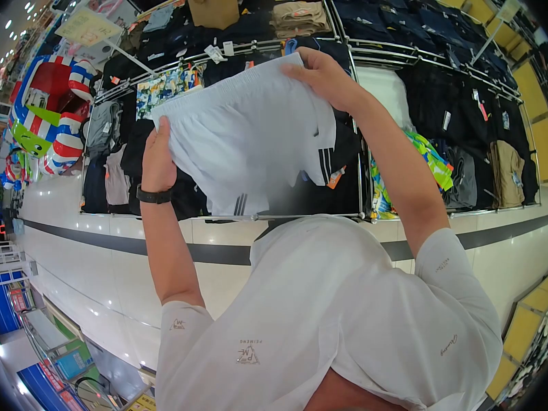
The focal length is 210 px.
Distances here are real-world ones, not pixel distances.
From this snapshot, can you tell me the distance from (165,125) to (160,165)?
64mm

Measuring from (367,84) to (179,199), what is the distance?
97.5 cm

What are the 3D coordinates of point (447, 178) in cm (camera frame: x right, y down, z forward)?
(65.3, -9.5, 58.6)

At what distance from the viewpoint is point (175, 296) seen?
1.133 ft

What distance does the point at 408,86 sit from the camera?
0.739m

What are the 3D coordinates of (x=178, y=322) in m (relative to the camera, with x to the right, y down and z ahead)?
(-0.149, 0.187, 0.273)

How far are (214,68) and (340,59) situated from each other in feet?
1.777

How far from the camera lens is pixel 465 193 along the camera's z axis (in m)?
0.624

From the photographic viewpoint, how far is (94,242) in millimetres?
1466

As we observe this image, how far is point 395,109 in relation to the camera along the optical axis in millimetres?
793

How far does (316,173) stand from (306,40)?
592 mm

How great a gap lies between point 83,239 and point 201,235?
4.204 ft

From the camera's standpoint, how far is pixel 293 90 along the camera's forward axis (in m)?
0.302

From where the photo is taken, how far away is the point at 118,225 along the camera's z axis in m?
1.913

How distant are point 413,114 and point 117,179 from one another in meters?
1.485

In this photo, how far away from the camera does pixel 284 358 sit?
0.185 metres

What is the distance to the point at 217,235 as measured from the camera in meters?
1.662

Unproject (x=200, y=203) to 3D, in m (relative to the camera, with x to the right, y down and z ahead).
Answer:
(-0.300, -0.008, 0.824)
